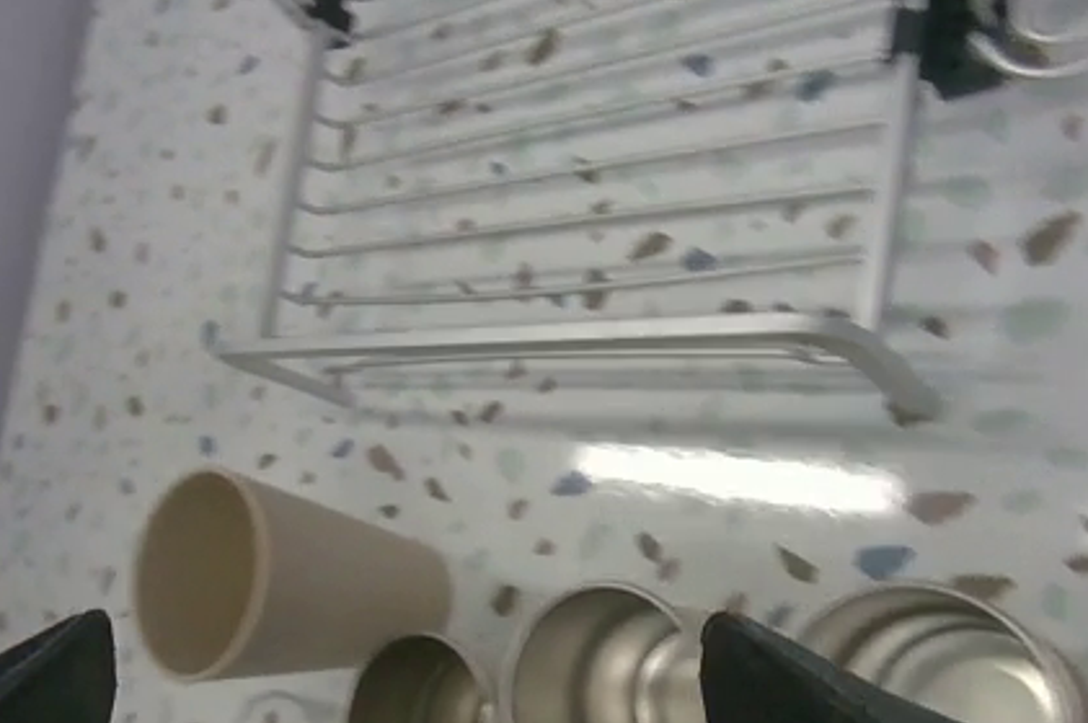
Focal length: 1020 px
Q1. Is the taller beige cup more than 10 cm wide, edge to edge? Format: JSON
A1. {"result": false}

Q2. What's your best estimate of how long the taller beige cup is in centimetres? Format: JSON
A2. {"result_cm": 14}

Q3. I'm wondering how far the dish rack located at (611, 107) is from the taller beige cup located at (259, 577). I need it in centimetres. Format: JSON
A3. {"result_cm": 27}

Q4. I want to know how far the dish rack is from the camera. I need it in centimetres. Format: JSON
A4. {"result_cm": 46}

